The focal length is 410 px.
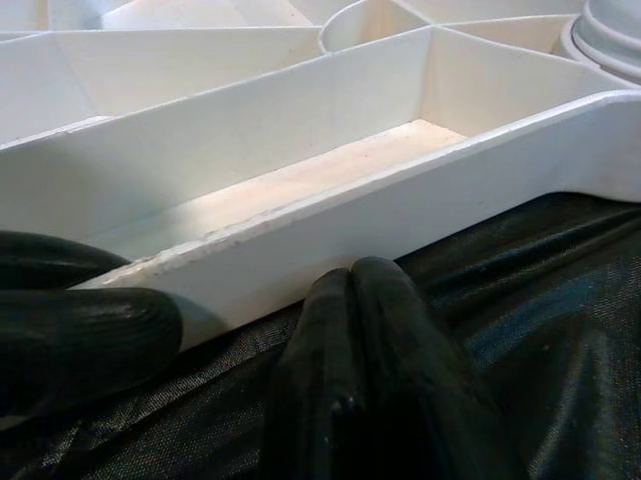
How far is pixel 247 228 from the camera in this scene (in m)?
0.07

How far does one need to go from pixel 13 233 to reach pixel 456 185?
87mm

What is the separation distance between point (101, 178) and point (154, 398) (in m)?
0.07

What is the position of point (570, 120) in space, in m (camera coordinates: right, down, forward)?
(0.056, -0.026, 0.090)

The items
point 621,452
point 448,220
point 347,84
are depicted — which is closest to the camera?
point 621,452

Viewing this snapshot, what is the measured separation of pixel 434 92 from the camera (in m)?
0.16

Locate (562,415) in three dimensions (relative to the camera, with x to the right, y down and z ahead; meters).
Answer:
(0.045, 0.033, 0.074)

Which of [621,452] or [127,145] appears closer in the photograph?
[621,452]

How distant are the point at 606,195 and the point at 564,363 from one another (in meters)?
0.06

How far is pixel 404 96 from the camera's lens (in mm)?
158

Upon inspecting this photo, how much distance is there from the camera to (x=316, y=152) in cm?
15.2

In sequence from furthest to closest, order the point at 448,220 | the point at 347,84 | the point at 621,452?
the point at 347,84 → the point at 448,220 → the point at 621,452

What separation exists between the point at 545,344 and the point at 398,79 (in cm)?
10.7

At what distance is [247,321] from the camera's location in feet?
0.31

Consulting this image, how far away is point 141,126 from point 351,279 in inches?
3.06

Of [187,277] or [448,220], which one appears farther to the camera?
[448,220]

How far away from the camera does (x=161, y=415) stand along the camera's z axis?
0.267ft

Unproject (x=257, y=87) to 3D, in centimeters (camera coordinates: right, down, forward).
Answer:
(-2.0, -4.7, 12.7)

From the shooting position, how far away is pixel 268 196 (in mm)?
137

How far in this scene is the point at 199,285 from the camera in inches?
2.96

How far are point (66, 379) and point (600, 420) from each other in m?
0.09

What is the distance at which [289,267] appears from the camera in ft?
0.28

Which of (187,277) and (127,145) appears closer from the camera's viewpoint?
(187,277)
